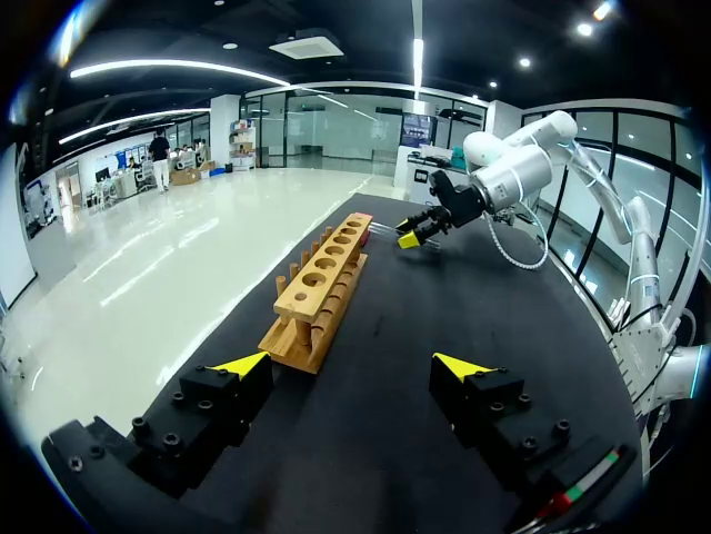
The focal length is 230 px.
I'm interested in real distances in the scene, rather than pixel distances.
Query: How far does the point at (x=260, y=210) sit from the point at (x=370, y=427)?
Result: 3.45 m
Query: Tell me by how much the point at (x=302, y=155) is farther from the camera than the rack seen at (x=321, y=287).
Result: 5.36 m
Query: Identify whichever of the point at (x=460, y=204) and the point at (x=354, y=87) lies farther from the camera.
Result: The point at (x=354, y=87)
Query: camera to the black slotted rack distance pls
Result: Not found
